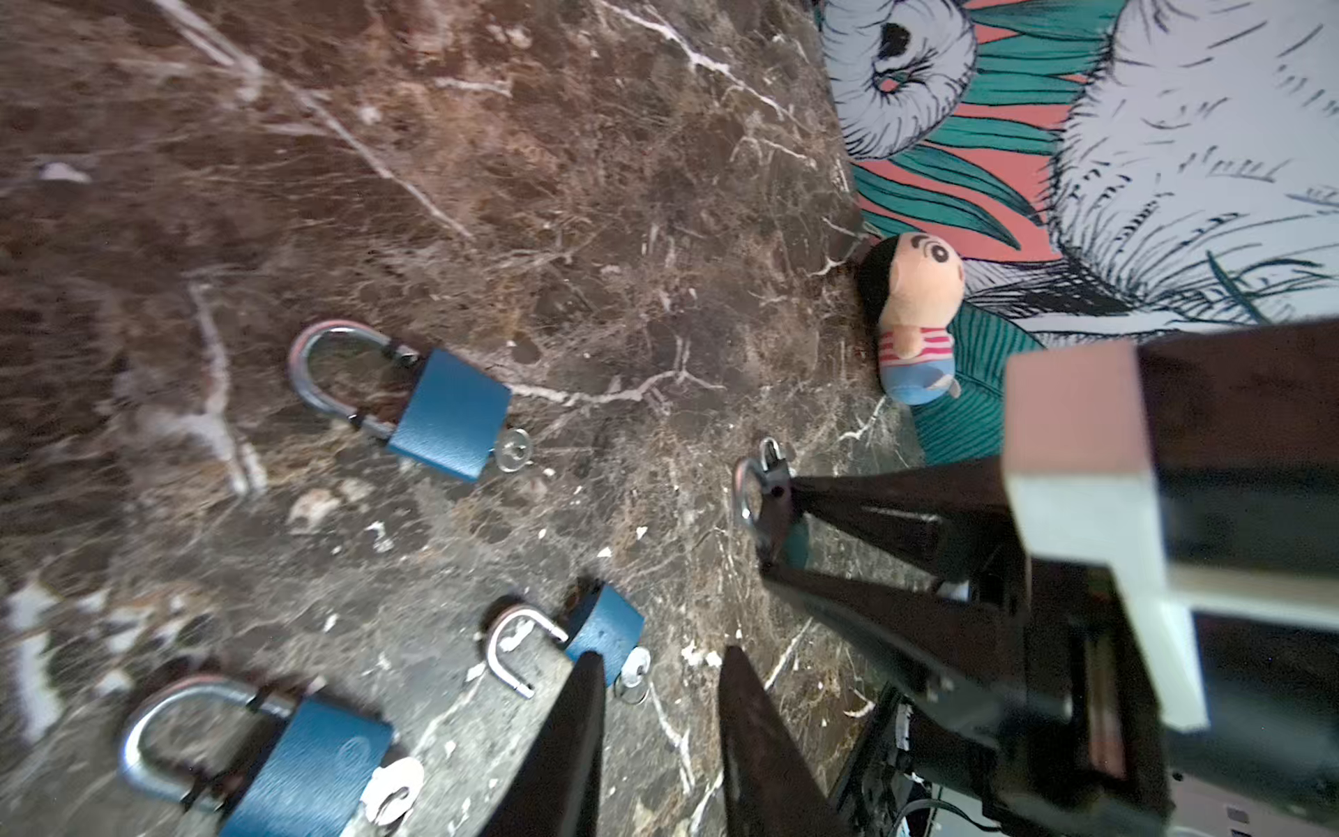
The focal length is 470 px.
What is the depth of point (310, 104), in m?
0.194
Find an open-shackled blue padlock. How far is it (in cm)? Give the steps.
Pixel: (453, 416)
Opposite edges: (391, 450), (431, 349)
Apparent span = √((431 - 391)² + (450 - 349)²) = 109 px
True span ≈ 4.2 cm
Depth = focal length · true span / apparent span = 470 · 4.2 / 109 = 18.1 cm
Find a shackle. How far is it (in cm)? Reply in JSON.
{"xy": [169, 782], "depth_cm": 14.1}
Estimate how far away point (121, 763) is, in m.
0.136
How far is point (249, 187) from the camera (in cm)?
17.7
